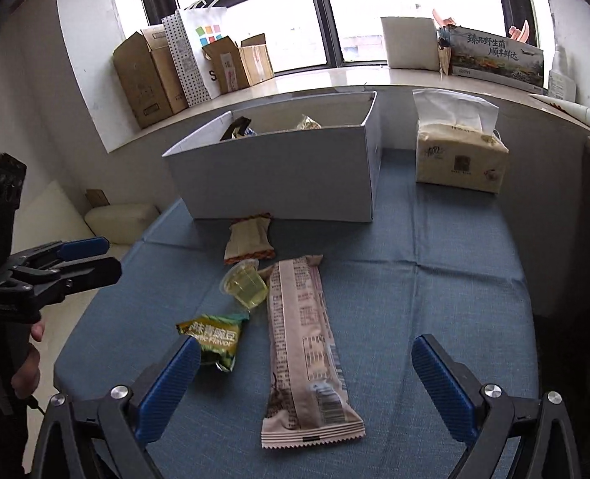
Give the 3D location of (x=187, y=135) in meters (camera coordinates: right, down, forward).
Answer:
(-0.278, -0.277, 0.589)

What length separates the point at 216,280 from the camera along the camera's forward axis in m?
0.284

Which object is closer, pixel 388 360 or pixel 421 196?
pixel 388 360

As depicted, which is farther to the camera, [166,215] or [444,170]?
[166,215]

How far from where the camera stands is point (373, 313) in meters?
0.208

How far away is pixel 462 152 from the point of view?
0.277m

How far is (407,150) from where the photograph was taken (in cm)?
42.8

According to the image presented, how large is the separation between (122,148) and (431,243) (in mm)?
937

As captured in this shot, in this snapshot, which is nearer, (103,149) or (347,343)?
(347,343)

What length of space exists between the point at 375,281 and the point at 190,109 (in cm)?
79.8

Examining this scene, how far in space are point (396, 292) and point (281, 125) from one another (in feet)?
1.221

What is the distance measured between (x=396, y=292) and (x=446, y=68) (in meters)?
0.638

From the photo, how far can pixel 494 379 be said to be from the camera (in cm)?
13.1

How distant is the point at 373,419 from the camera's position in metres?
0.142

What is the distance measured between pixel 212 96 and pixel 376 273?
847 millimetres

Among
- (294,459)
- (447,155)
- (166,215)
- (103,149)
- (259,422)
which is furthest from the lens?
(103,149)

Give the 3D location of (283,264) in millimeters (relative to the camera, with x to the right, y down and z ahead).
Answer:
(-11, 23, 238)

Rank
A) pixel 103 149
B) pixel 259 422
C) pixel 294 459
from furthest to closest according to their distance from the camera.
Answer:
1. pixel 103 149
2. pixel 259 422
3. pixel 294 459

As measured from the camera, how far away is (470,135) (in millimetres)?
271

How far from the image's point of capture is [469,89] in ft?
1.067

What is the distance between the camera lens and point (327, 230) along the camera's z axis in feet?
1.002

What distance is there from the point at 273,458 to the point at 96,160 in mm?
1170

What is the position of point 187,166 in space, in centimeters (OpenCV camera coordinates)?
(-14.9, -10.4, 32.6)
